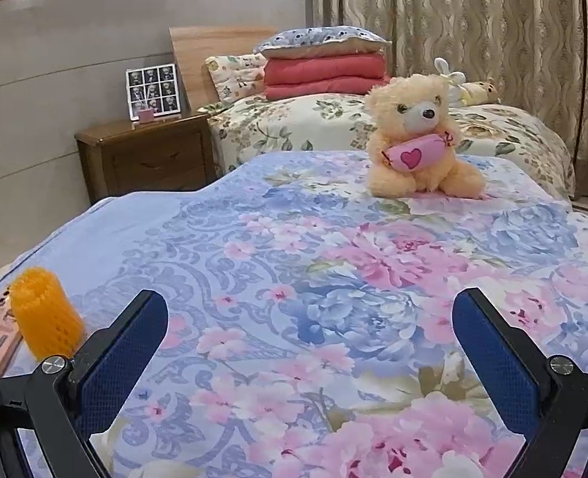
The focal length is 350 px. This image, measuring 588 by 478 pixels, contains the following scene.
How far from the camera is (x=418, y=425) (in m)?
0.204

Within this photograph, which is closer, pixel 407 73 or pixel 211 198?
pixel 211 198

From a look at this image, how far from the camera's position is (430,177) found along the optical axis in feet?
1.692

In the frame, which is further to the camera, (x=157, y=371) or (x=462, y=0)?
(x=462, y=0)

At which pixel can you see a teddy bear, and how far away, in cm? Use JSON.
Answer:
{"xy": [415, 140], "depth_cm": 48.0}

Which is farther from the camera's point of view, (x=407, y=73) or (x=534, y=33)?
(x=407, y=73)

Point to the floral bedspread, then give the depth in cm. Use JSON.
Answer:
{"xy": [333, 273], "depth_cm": 37.1}

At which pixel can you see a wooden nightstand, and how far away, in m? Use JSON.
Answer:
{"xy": [149, 161], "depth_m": 1.289}

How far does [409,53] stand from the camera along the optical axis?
1.848m

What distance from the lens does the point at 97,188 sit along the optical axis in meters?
1.304

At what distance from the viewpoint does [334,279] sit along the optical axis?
0.362m

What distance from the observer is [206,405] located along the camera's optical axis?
23.2 cm

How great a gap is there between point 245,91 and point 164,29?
562mm

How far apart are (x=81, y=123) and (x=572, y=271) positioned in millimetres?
1760

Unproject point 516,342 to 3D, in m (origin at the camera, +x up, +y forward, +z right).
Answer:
(-0.029, 0.075, 0.057)

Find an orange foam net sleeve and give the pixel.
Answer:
[43, 310]

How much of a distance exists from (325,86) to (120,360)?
4.880 ft

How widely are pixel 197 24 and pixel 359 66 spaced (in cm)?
96.0

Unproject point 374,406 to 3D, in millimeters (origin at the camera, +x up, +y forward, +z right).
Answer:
(-121, 224, 56)

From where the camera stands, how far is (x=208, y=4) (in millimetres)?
1600

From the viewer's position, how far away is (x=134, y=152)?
123.3cm
